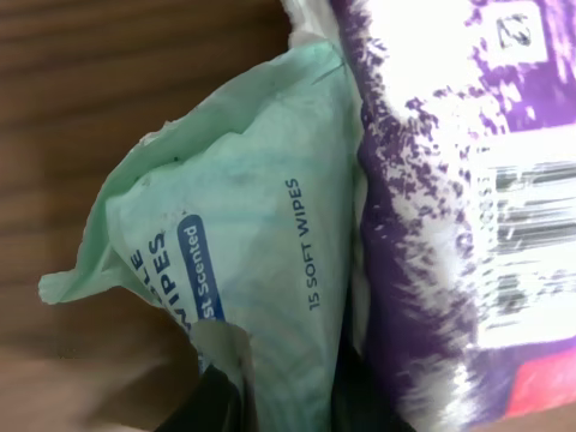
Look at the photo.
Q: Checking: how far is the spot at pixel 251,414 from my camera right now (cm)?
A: 7.4
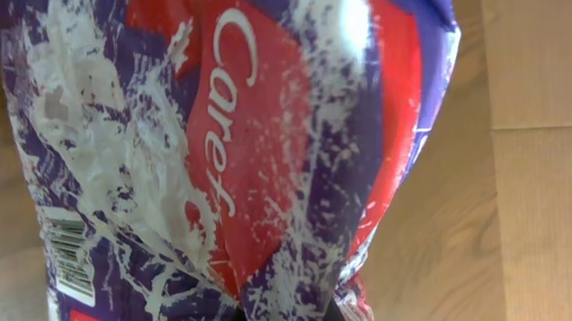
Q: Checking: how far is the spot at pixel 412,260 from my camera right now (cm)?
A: 39.6
